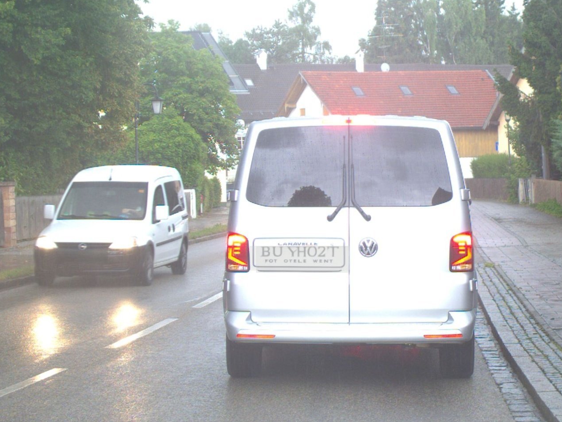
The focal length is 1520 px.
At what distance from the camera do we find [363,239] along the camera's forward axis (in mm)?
10492

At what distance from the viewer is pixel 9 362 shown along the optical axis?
13059 mm

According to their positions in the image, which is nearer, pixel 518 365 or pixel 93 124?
pixel 518 365

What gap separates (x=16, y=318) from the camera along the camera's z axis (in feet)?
55.0

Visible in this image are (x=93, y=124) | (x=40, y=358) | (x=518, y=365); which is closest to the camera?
(x=518, y=365)

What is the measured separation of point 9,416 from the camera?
9.71 m

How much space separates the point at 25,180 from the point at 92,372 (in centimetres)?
2253

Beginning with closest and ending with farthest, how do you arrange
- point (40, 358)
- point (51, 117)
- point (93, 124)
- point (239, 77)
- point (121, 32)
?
point (40, 358)
point (51, 117)
point (121, 32)
point (93, 124)
point (239, 77)

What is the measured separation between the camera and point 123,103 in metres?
39.3

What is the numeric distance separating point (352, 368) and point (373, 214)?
106 centimetres

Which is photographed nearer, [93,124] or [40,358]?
[40,358]

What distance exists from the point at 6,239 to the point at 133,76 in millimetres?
8547

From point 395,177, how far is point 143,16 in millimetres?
28190

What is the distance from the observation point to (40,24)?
108 ft

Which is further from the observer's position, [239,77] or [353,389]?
[239,77]

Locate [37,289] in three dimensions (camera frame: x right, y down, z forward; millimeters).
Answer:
(-3371, 1075, 20997)

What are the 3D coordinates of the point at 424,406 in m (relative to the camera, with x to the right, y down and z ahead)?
(0.98, 1.33, 10.36)

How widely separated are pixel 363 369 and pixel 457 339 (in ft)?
2.23

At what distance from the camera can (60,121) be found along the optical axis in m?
33.9

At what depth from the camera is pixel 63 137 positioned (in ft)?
115

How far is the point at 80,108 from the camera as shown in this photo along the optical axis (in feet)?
113

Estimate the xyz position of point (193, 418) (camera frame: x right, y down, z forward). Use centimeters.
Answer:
(-59, 138, 1017)

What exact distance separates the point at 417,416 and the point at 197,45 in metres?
62.2
